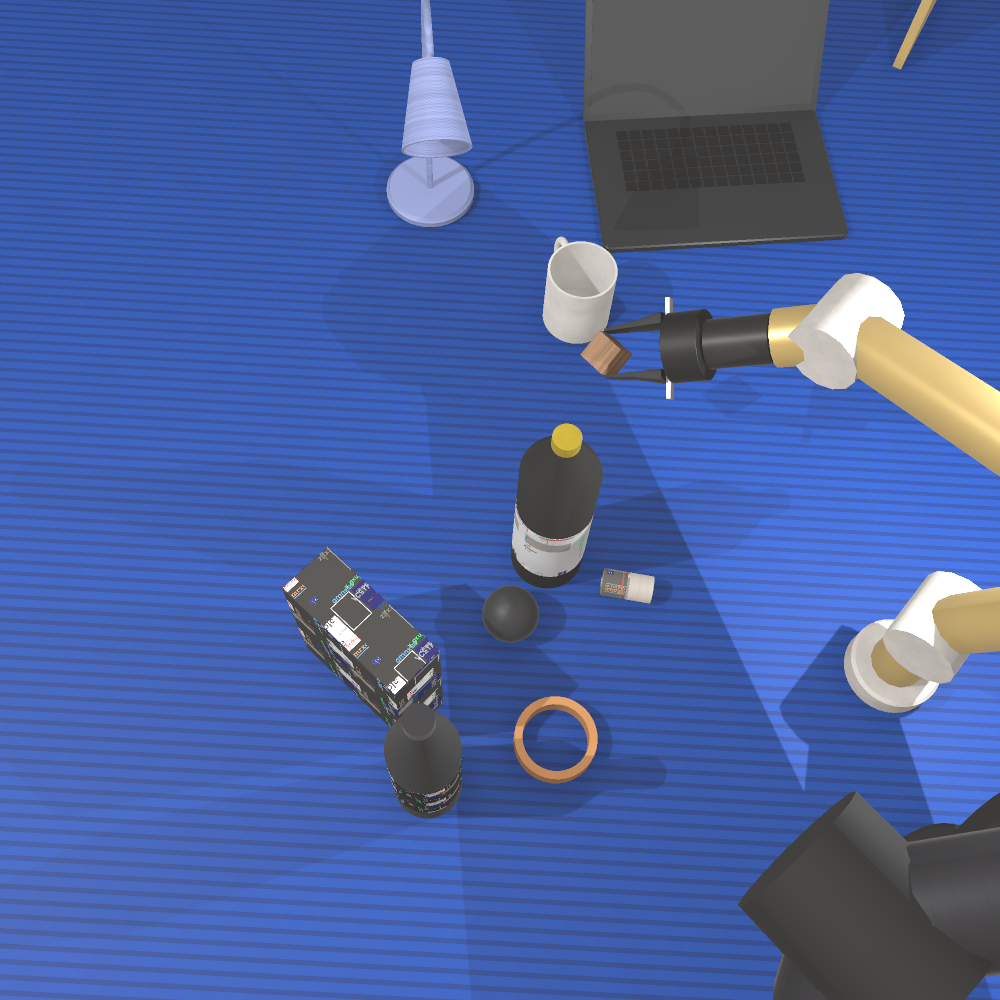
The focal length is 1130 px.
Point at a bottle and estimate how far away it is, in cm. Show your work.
Location: (424, 761)
Edges: (385, 761), (461, 761)
Size in pixels = 461 − 385 = 76 px
Real size ≈ 7.3 cm
Distance = focal length × real size ÷ size in pixels = 1130 × 7.3 ÷ 76 = 108.5 cm
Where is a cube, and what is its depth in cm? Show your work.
Location: (606, 354)
Edges: (591, 341), (620, 367)
Size in pixels = √((620 − 591)² + (367 − 341)²) = 39 px
Real size ≈ 4.4 cm
Distance = focal length × real size ÷ size in pixels = 1130 × 4.4 ÷ 39 = 127.5 cm
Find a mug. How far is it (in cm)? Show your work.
Location: (579, 279)
Edges: (568, 342), (588, 242)
Size in pixels = √((588 − 568)² + (342 − 242)²) = 102 px
Real size ≈ 13.3 cm
Distance = focal length × real size ÷ size in pixels = 1130 × 13.3 ÷ 102 = 147.3 cm
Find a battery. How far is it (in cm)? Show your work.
Location: (627, 585)
Edges: (601, 581), (652, 590)
Size in pixels = √((652 − 601)² + (590 − 581)²) = 52 px
Real size ≈ 6.2 cm
Distance = focal length × real size ÷ size in pixels = 1130 × 6.2 ÷ 52 = 134.7 cm
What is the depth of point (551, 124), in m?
1.684
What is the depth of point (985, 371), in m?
1.524
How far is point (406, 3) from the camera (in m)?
1.780
